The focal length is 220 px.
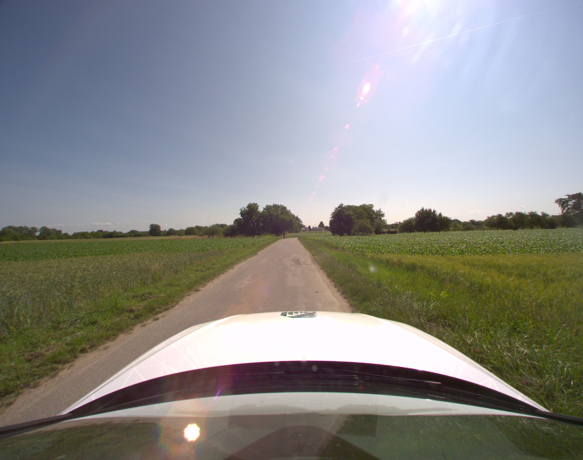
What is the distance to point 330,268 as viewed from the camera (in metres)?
7.61

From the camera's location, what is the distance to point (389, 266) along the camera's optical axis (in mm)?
8089

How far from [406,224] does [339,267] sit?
80812 mm

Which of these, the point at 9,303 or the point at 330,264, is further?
the point at 330,264

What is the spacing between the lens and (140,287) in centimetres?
605

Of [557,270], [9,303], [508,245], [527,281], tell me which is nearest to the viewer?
[9,303]

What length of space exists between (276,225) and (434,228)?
54485 mm

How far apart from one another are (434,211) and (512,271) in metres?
82.3

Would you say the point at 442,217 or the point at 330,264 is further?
the point at 442,217

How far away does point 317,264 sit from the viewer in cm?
946

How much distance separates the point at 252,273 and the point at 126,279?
3.95 m

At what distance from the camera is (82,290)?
5.26 metres

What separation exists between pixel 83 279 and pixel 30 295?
1.30 meters

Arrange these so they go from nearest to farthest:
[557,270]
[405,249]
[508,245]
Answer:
[557,270] → [405,249] → [508,245]

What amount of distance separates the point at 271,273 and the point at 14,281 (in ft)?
23.1

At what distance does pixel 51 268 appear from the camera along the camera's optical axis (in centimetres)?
831

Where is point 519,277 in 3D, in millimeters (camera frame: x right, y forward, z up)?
(6953, 6760, -1510)

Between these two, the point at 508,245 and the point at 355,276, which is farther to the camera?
the point at 508,245

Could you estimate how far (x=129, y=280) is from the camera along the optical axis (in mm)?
6292

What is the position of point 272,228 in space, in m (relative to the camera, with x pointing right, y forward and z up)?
(-8.24, 77.82, 0.02)

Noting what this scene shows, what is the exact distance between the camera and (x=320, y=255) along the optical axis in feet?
35.8

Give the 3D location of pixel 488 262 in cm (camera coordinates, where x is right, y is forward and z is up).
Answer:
(750, 846, -130)

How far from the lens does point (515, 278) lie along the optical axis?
623 cm
